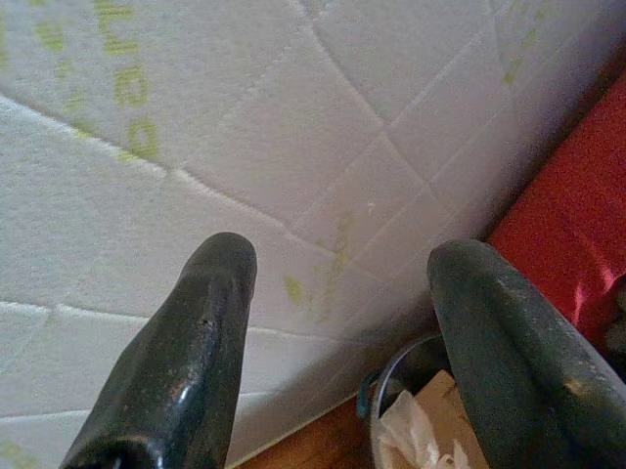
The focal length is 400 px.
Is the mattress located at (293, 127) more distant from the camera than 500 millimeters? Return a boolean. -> False
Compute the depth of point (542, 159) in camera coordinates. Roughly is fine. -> Approx. 46 centimeters.
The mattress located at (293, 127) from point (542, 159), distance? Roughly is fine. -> Approx. 36 centimeters.
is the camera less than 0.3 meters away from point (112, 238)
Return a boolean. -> True
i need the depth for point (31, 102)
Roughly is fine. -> Approx. 16 centimeters.
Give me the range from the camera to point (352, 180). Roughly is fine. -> Approx. 30 centimeters.
